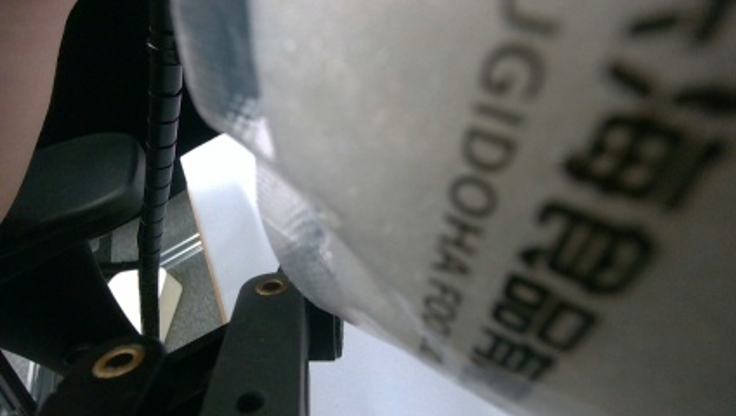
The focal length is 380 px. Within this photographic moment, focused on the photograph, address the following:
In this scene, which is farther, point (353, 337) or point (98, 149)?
point (98, 149)

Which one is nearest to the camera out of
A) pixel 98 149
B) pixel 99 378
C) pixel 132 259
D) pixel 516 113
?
pixel 516 113

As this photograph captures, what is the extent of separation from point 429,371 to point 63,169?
241 mm

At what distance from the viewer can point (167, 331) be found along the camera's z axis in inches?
42.08

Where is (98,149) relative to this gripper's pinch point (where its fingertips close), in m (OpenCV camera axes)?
(-0.180, -0.043, 0.126)

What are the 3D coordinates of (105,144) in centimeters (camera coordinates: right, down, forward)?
(-16.9, -4.1, 24.2)

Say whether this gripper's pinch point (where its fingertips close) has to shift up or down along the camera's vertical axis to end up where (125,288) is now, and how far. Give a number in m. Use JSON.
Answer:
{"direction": "down", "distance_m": 0.232}

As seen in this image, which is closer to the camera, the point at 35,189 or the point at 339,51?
the point at 339,51

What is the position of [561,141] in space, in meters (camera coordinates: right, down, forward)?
(0.021, -0.007, 0.040)

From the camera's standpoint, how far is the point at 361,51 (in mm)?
48

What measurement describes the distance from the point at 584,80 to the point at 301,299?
73 millimetres

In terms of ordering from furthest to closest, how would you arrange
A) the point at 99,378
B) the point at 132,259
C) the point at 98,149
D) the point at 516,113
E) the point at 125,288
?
the point at 132,259 → the point at 125,288 → the point at 98,149 → the point at 99,378 → the point at 516,113

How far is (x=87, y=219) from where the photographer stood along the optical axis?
20.7cm

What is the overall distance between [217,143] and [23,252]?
0.625ft

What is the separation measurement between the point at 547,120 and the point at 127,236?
1.60m

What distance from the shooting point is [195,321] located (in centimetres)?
109.5

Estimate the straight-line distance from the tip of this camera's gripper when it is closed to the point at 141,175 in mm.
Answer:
186

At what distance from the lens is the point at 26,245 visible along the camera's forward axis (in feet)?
0.65

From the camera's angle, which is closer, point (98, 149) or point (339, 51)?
point (339, 51)

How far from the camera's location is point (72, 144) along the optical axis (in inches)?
9.50

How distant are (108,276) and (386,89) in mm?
1428

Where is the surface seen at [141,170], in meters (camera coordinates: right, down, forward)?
(-0.137, -0.022, 0.228)

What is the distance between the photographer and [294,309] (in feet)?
0.28

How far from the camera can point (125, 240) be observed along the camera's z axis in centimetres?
135.5

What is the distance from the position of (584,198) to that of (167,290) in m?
1.25

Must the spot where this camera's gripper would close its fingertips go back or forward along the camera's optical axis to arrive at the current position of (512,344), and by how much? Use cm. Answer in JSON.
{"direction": "back", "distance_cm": 5.7}

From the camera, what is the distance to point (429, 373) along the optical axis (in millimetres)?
190
